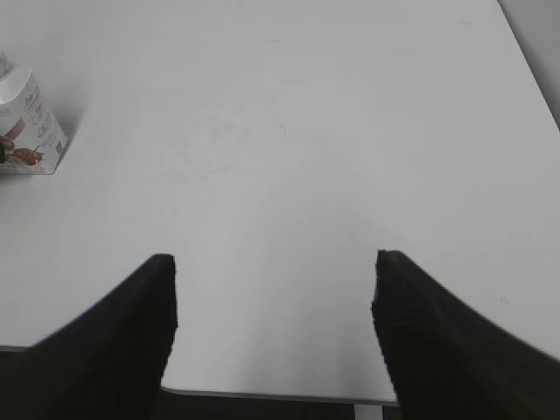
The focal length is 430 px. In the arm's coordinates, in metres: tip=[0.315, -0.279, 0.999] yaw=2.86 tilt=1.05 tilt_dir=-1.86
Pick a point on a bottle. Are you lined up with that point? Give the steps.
Bottle: at (26, 131)
Spot straight below the gripper: (269, 419)
Error right in the picture ≈ -0.214 m
Error up in the picture ≈ 0.224 m
Picture right, in the arm's axes = (cos(yaw), sin(yaw)) = (cos(2.86), sin(2.86)) = (-0.961, 0.278)
Picture up, in the arm's axes = (-sin(yaw), cos(yaw)) = (-0.278, -0.961)
Move = error right · picture right + error up · picture up = -0.214 · (-0.961, 0.278) + 0.224 · (-0.278, -0.961) = (0.143, -0.275) m
New position = tip + move = (0.315, -0.279) + (0.143, -0.275) = (0.458, -0.554) m
Distance to move = √(0.143² + (-0.275)²) = 0.310 m
Lined up (within 0.02 m)? 0.310 ≥ 0.02, so no
